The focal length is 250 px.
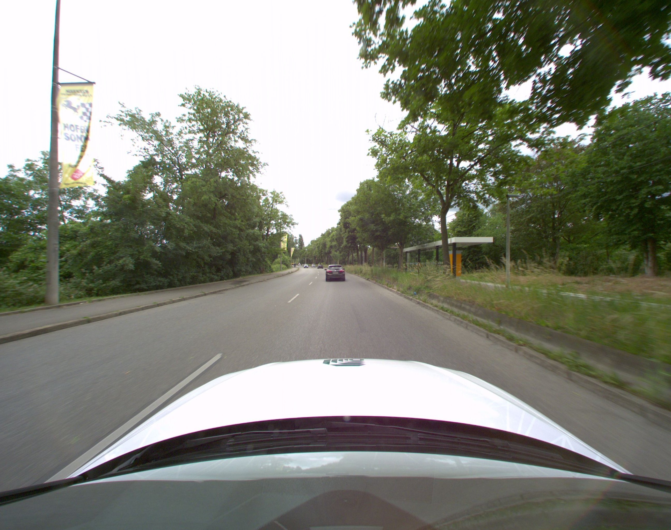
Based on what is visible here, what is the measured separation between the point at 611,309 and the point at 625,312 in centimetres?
18

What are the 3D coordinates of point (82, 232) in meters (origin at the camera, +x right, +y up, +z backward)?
(-12.95, 1.54, -12.61)

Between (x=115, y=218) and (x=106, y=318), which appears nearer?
(x=106, y=318)

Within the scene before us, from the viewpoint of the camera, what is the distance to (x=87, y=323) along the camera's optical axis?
706 centimetres

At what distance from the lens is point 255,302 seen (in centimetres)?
1026

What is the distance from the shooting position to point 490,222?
33.4 m

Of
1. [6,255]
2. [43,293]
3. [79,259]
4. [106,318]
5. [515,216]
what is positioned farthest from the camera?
[515,216]

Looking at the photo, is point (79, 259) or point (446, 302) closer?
point (446, 302)

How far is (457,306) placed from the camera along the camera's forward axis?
720 cm

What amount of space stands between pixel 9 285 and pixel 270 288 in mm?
10456

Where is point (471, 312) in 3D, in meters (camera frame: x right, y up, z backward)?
(3.10, -1.15, -5.95)

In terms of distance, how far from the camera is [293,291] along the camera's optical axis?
14.2 m

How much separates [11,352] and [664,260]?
31.5 meters

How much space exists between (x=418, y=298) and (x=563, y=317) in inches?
222

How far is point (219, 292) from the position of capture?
14.4m

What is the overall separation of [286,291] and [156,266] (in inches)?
257

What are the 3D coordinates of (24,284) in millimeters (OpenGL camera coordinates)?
(-11333, -724, -9024)

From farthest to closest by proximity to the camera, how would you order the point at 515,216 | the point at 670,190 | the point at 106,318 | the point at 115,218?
1. the point at 515,216
2. the point at 670,190
3. the point at 115,218
4. the point at 106,318

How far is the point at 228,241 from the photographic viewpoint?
2321 centimetres

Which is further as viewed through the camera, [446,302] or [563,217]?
[563,217]

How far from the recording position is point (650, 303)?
3236mm

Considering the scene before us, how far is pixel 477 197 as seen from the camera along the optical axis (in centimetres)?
1152

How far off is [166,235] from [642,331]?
17.4 m
